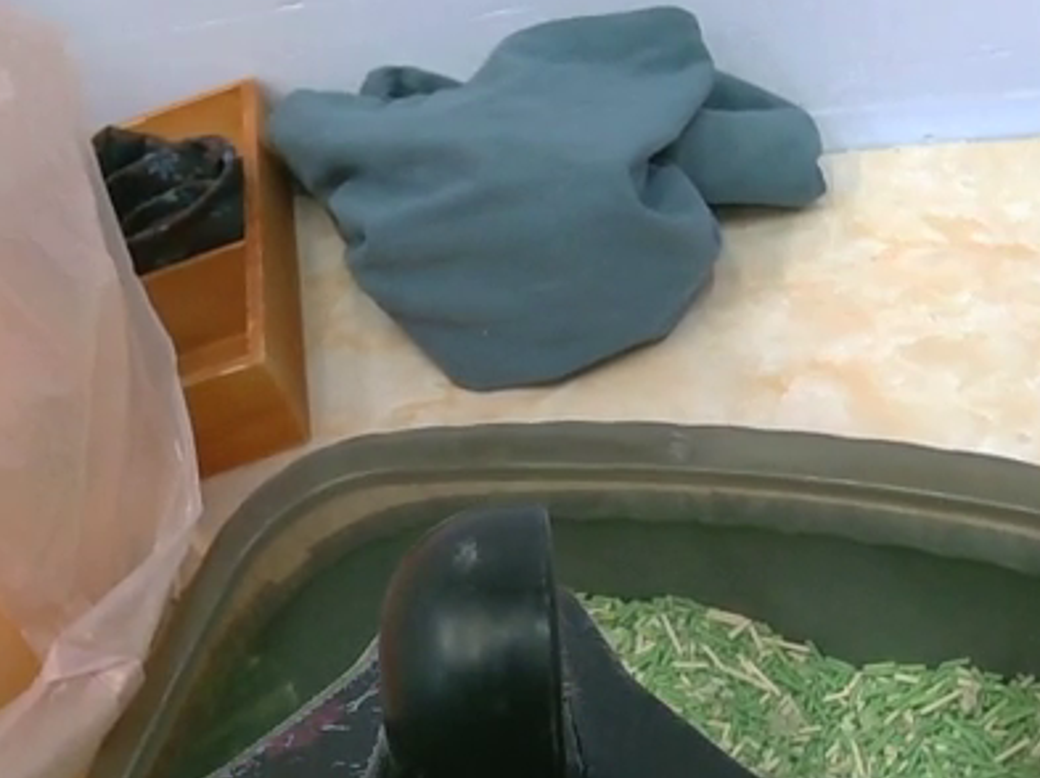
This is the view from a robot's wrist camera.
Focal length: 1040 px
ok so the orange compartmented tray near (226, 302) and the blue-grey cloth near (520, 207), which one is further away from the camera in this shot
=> the orange compartmented tray
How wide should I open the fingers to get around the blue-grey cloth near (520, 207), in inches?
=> roughly 8.3 in
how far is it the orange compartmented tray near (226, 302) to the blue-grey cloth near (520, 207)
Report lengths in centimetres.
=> roughly 16.1 cm
